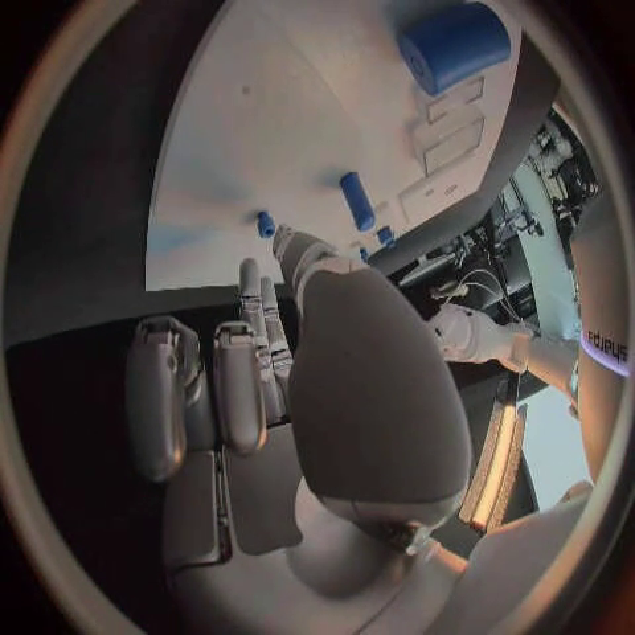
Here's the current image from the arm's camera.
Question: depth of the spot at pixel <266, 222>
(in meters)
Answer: I'd estimate 0.125 m.

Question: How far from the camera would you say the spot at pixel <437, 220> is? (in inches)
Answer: The depth is 12.5 in.

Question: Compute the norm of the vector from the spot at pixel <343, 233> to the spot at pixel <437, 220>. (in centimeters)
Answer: That's roughly 25.7 cm.

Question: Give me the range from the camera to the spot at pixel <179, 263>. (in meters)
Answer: 0.145 m.

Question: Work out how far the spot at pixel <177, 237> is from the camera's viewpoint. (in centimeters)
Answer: Roughly 11.5 cm.

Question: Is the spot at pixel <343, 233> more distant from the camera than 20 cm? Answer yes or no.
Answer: Yes

